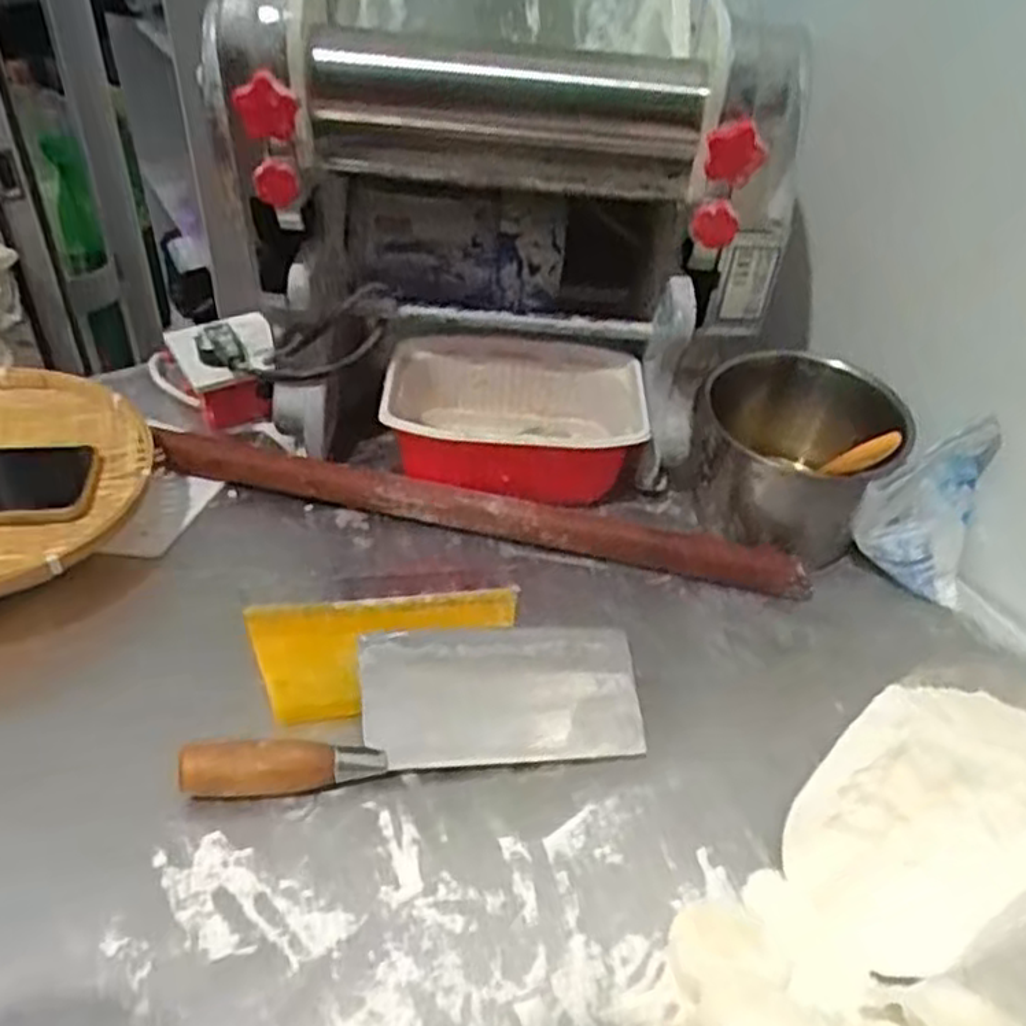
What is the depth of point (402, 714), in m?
0.556
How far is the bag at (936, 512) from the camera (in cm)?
66.4
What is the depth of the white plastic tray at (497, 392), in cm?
74.3
